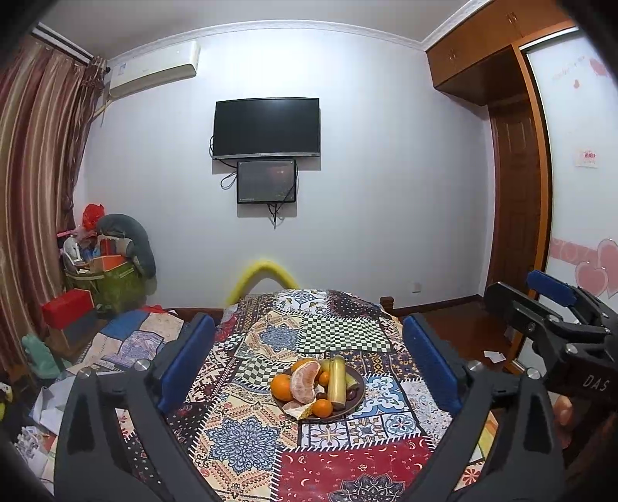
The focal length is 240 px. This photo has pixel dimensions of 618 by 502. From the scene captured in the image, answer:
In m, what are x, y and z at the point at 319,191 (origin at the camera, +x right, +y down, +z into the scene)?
(0.065, -0.401, 1.623)

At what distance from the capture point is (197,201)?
5.003 feet

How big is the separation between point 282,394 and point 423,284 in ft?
6.035

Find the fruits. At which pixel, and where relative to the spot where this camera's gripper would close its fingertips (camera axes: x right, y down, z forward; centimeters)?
(315, 386), offset (1.2, 25.2, 30.6)

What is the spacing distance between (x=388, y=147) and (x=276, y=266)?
1222 mm

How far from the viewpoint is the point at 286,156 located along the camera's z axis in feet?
4.931

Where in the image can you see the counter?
(247, 436)

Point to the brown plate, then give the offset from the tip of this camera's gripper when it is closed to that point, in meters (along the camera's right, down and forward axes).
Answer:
(357, 401), offset (0.092, 0.261, 0.255)

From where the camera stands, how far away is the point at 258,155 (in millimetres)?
1458

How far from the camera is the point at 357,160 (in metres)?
1.610

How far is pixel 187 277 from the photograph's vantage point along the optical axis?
5.289 feet

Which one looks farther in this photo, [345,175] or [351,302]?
[345,175]

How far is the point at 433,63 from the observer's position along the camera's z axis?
1398 mm

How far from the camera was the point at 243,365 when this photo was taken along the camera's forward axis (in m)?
0.523

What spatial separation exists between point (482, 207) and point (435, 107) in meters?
1.029

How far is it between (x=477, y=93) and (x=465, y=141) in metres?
0.510

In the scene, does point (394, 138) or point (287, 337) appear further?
point (394, 138)

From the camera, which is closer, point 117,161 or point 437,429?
point 437,429

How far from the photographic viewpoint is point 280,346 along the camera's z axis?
0.637 meters

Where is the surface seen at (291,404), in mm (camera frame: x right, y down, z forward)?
(-34, 295, 380)
